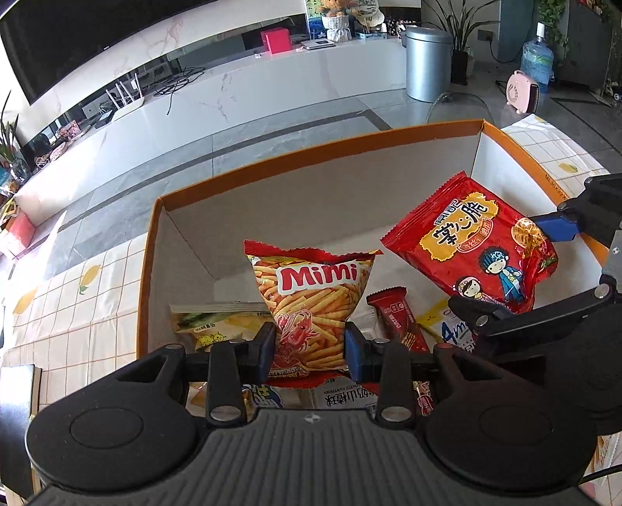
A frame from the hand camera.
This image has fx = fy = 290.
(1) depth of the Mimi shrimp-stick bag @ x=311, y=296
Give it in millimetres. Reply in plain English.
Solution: As far as I can tell, the Mimi shrimp-stick bag @ x=311, y=296 is 142 mm from the camera.
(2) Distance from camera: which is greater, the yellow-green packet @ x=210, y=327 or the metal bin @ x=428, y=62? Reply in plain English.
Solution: Of the two, the yellow-green packet @ x=210, y=327 and the metal bin @ x=428, y=62, the farther is the metal bin.
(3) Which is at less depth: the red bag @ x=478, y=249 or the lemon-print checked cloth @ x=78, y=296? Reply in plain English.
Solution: Comparing the red bag @ x=478, y=249 and the lemon-print checked cloth @ x=78, y=296, the smaller distance from the camera belongs to the red bag.
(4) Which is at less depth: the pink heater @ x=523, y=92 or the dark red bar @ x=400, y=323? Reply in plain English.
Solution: Comparing how far the pink heater @ x=523, y=92 and the dark red bar @ x=400, y=323 are from the camera, the nearer is the dark red bar.
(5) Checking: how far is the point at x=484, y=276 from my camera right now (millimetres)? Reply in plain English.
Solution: In this image, the depth of the point at x=484, y=276 is roughly 151 mm.
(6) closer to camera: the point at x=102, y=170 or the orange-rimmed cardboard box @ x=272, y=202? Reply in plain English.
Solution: Checking the point at x=102, y=170 against the orange-rimmed cardboard box @ x=272, y=202, the one with less depth is the orange-rimmed cardboard box @ x=272, y=202.
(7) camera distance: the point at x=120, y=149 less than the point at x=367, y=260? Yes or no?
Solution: no
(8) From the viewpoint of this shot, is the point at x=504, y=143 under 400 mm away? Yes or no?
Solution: yes
